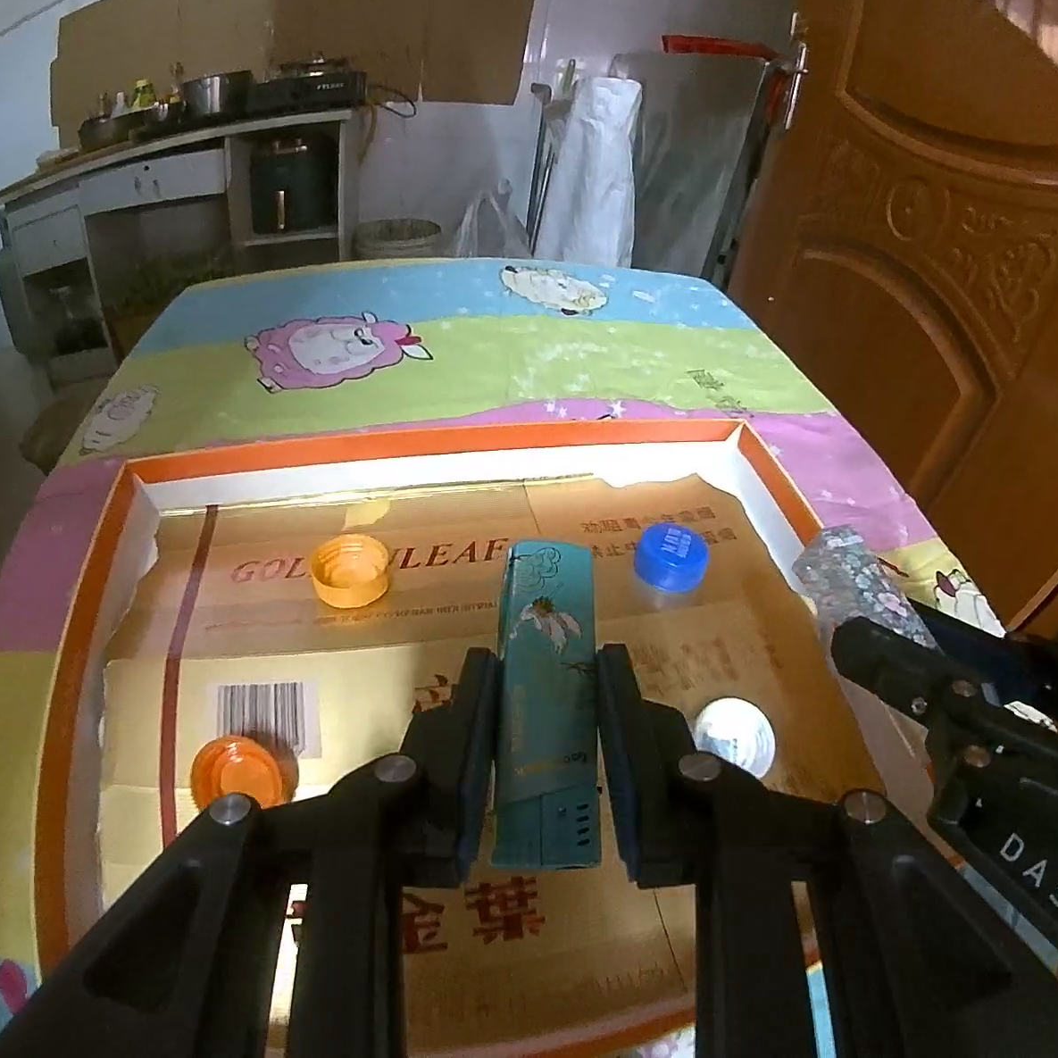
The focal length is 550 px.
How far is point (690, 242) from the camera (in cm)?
123.0
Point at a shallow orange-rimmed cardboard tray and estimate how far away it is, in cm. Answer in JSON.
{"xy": [430, 438], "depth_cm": 22.7}
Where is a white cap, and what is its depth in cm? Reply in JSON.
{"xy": [734, 734], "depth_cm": 16.2}
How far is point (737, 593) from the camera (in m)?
0.220
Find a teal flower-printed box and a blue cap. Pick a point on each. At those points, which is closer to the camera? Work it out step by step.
Teal flower-printed box: at (546, 682), depth ≈ 11.4 cm
Blue cap: at (672, 556), depth ≈ 21.4 cm
Depths: 11.4 < 21.4
Closer: teal flower-printed box
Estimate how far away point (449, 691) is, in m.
0.172
